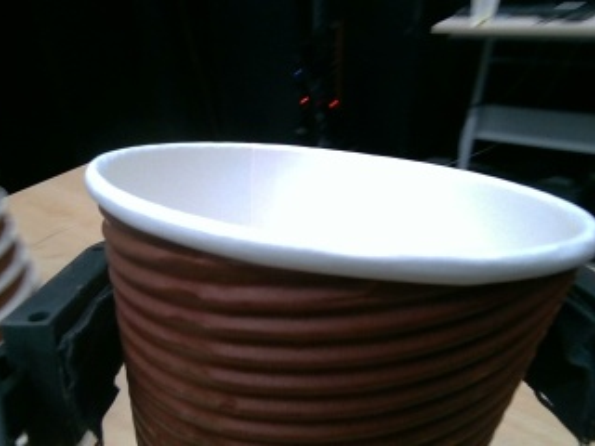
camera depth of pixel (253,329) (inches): 2.0
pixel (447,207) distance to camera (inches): 4.4
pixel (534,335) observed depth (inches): 2.5
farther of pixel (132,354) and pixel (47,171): pixel (47,171)
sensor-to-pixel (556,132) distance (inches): 64.7
